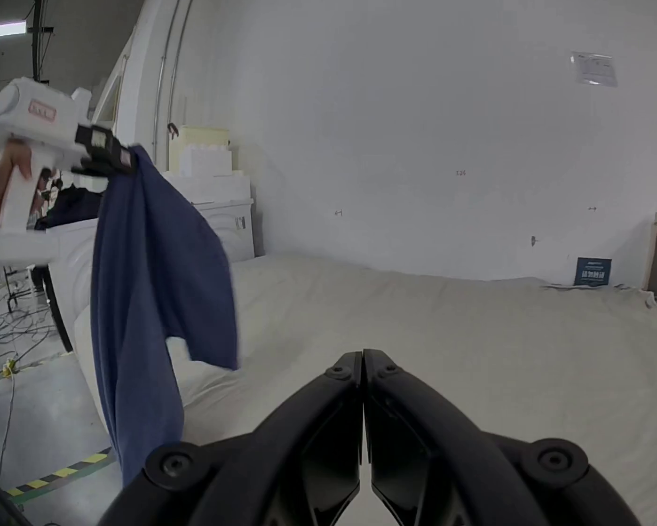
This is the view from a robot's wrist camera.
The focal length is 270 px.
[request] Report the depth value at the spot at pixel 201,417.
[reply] The camera sees the spot at pixel 201,417 at a depth of 40.4 centimeters.
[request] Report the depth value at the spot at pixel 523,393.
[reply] The camera sees the spot at pixel 523,393 at a depth of 36.6 centimeters.
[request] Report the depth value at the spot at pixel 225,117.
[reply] The camera sees the spot at pixel 225,117 at a depth of 173.4 centimeters.
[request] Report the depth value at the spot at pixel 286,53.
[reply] The camera sees the spot at pixel 286,53 at a depth of 130.7 centimeters.
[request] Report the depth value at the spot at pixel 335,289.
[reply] The camera sees the spot at pixel 335,289 at a depth of 99.8 centimeters.
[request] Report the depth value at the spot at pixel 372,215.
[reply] The camera sees the spot at pixel 372,215 at a depth of 125.8 centimeters.
